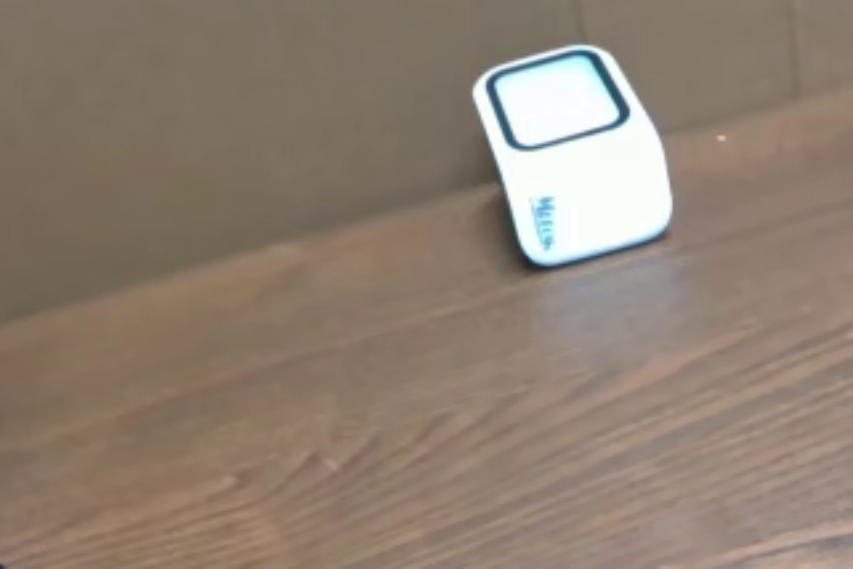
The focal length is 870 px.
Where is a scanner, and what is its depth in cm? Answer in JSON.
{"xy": [572, 152], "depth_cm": 47.6}
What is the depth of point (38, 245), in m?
0.64
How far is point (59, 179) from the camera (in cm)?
61.4
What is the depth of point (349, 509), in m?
0.37
